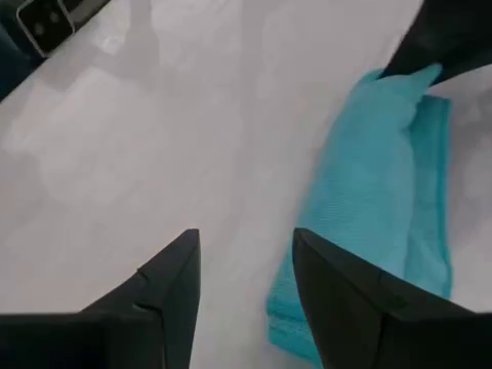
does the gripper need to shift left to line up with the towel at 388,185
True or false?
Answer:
false
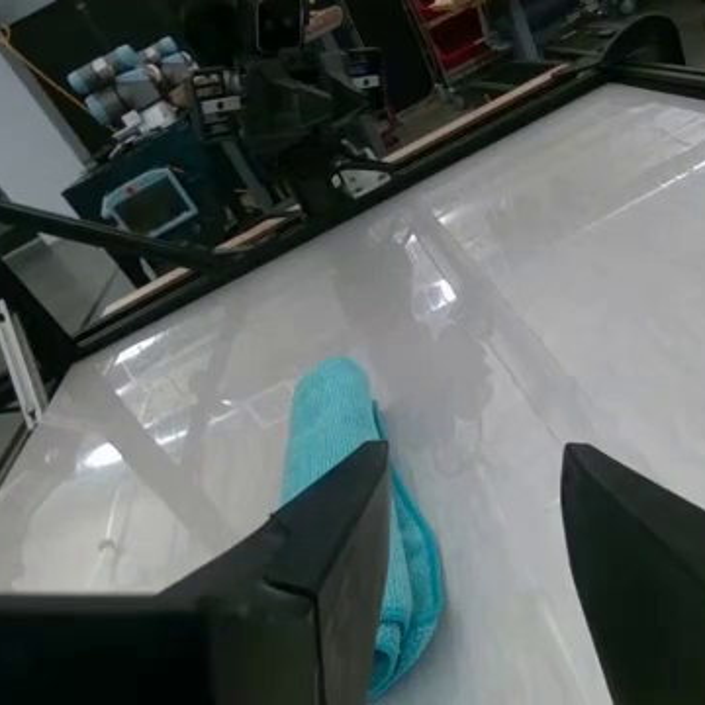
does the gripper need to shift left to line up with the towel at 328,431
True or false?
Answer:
true
